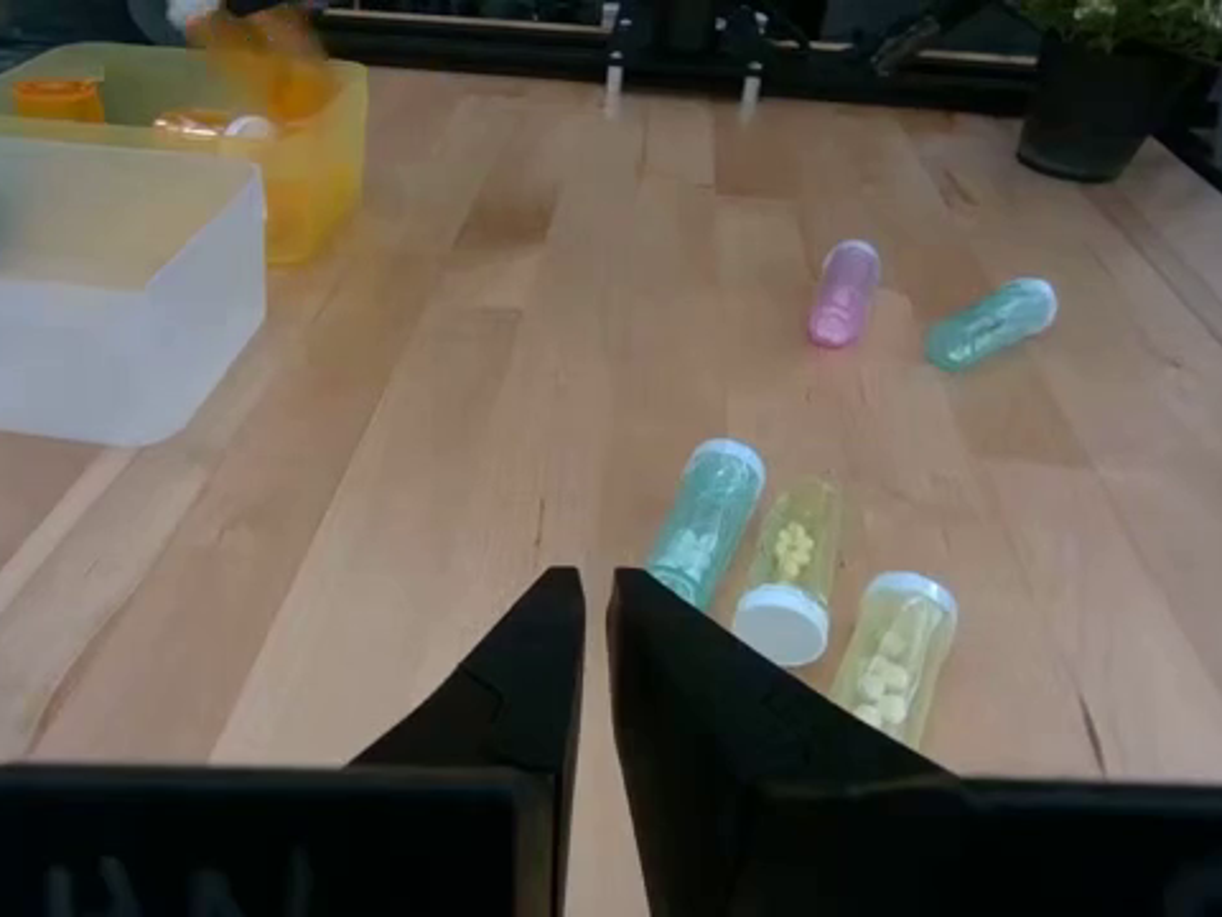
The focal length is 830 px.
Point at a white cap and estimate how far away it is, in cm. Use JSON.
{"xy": [780, 622], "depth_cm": 24.1}
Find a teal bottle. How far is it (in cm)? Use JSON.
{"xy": [1011, 314], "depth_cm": 37.4}
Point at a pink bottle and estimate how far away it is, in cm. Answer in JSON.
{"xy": [849, 284], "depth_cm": 39.2}
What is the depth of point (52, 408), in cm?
31.1
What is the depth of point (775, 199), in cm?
52.5
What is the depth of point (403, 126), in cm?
60.7
